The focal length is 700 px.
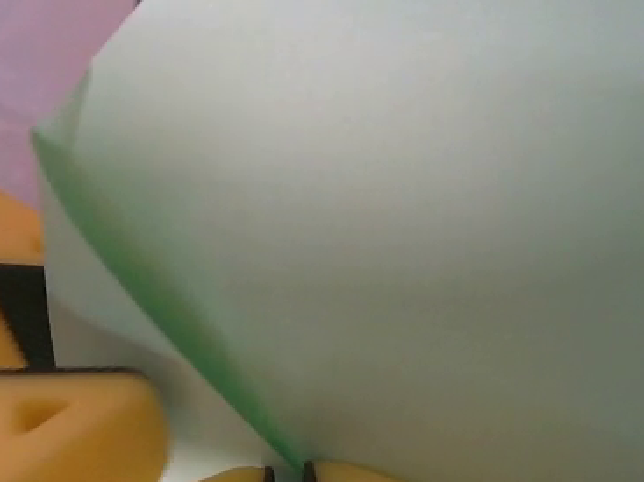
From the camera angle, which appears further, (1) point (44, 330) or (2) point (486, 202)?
(1) point (44, 330)

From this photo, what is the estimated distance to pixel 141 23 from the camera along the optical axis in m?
0.088

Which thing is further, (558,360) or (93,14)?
(93,14)

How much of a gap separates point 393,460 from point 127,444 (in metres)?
0.033

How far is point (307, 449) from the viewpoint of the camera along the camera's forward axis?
9.1 cm

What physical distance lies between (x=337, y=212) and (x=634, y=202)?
0.101ft

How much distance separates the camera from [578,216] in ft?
0.229

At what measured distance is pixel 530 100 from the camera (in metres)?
0.071

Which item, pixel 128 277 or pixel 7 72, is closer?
pixel 128 277

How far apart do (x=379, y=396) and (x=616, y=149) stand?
0.126 ft

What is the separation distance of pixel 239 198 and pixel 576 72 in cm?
4.0

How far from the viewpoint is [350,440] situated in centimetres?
8.8

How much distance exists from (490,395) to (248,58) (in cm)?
4.8

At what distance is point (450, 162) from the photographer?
0.075 m

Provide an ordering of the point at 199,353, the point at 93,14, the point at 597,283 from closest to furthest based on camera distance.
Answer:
the point at 597,283 < the point at 199,353 < the point at 93,14

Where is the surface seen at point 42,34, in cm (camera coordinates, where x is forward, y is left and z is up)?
(13.1, 5.4, 4.0)

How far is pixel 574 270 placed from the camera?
71 mm

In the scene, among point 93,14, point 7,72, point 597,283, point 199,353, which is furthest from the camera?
point 7,72

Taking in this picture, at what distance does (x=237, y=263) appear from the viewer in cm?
8.7

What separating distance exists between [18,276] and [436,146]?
58 millimetres

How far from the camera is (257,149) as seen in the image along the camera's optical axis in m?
0.083

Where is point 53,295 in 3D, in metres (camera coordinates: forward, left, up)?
(0.094, 0.037, -0.008)

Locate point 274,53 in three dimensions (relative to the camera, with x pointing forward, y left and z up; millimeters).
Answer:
(81, 6, 22)
